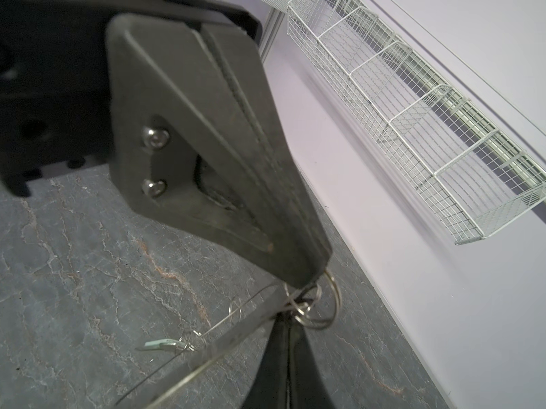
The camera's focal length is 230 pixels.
which one is more distant pixel x=377, y=394 or pixel x=115, y=125
Answer:
Pixel x=377, y=394.
For this image, is the camera closer to pixel x=444, y=109 or not, when compared with pixel x=39, y=223? Yes or no?
Answer:
No.
What is the distance between the camera and pixel x=207, y=100?
Answer:
About 0.064 meters.
Does pixel x=358, y=290 fall at a range of less than 0.77 meters from the camera? Yes or no?
Answer:
Yes.
Tell me the distance between the camera and pixel x=200, y=275.
Answer:
About 0.404 meters.
I need the actual distance from pixel x=377, y=394 to pixel x=115, y=125, not the on-screen one.
Answer:
About 0.568 meters.
